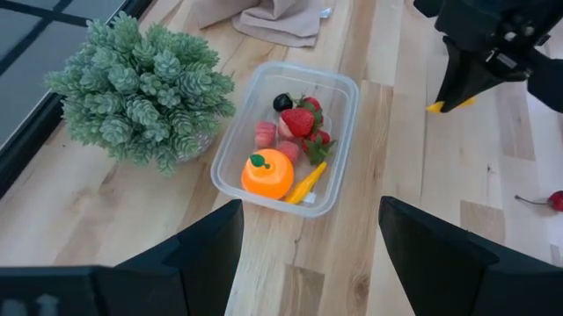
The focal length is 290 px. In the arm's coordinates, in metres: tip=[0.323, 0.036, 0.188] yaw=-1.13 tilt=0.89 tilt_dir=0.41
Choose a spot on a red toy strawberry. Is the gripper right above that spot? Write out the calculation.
Red toy strawberry: at (298, 121)
Where the gripper would land: (288, 283)
Error right in the picture: about 0.010 m
Error up in the picture: about 0.155 m
Picture right, in the arm's axes = (cos(yaw), sin(yaw)) = (cos(-1.13), sin(-1.13)) = (0.427, -0.904)
Picture up, in the arm's axes = (-sin(yaw), cos(yaw)) = (0.904, 0.427)
Move = error right * picture right + error up * picture up = 0.010 * (0.427, -0.904) + 0.155 * (0.904, 0.427) = (0.144, 0.057) m
New position = tip + move = (0.323, 0.036) + (0.144, 0.057) = (0.467, 0.093) m
Length of the move = sqrt(0.144^2 + 0.057^2) = 0.155 m
Lined up (within 0.02 m)? 0.155 >= 0.02, so no
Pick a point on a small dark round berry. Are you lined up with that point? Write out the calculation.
Small dark round berry: at (281, 102)
Where the gripper would land: (288, 283)
Error right in the picture: about -0.008 m
Error up in the picture: about 0.202 m
Picture right, in the arm's axes = (cos(yaw), sin(yaw)) = (cos(-1.13), sin(-1.13)) = (0.427, -0.904)
Picture up, in the arm's axes = (-sin(yaw), cos(yaw)) = (0.904, 0.427)
Move = error right * picture right + error up * picture up = -0.008 * (0.427, -0.904) + 0.202 * (0.904, 0.427) = (0.179, 0.093) m
New position = tip + move = (0.323, 0.036) + (0.179, 0.093) = (0.502, 0.129) m
Length of the move = sqrt(0.179^2 + 0.093^2) = 0.202 m
Lined up (within 0.02 m)? 0.202 >= 0.02, so no
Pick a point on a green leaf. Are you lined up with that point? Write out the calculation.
Green leaf: at (257, 161)
Where the gripper would land: (288, 283)
Error right in the picture: about -0.032 m
Error up in the picture: about 0.105 m
Picture right, in the arm's axes = (cos(yaw), sin(yaw)) = (cos(-1.13), sin(-1.13)) = (0.427, -0.904)
Picture up, in the arm's axes = (-sin(yaw), cos(yaw)) = (0.904, 0.427)
Move = error right * picture right + error up * picture up = -0.032 * (0.427, -0.904) + 0.105 * (0.904, 0.427) = (0.081, 0.074) m
New position = tip + move = (0.323, 0.036) + (0.081, 0.074) = (0.404, 0.110) m
Length of the move = sqrt(0.081^2 + 0.074^2) = 0.110 m
Lined up (within 0.02 m)? 0.110 >= 0.02, so no
